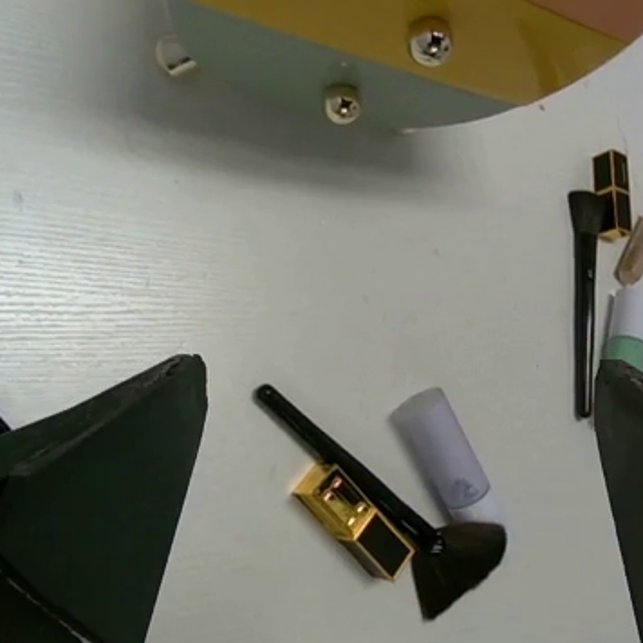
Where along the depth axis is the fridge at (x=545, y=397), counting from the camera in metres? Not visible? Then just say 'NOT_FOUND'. NOT_FOUND
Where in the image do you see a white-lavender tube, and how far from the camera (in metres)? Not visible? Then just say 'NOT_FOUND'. (x=445, y=452), 0.433 meters
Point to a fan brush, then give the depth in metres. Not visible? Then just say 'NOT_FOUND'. (x=461, y=562), 0.433 meters
